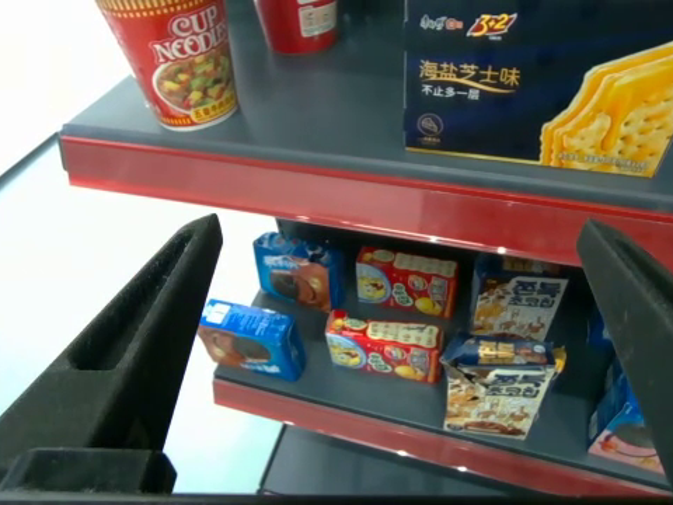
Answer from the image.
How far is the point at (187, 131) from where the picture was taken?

The point at (187, 131) lies at roughly 36.7 centimeters from the camera.

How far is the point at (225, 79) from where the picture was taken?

The point at (225, 79) lies at roughly 35.2 centimeters from the camera.

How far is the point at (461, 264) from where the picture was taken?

The point at (461, 264) lies at roughly 67.0 centimeters from the camera.

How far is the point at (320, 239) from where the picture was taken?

The point at (320, 239) lies at roughly 70.6 centimeters from the camera.

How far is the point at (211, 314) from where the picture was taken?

The point at (211, 314) lies at roughly 62.8 centimeters from the camera.

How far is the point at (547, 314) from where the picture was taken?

The point at (547, 314) lies at roughly 58.7 centimeters from the camera.

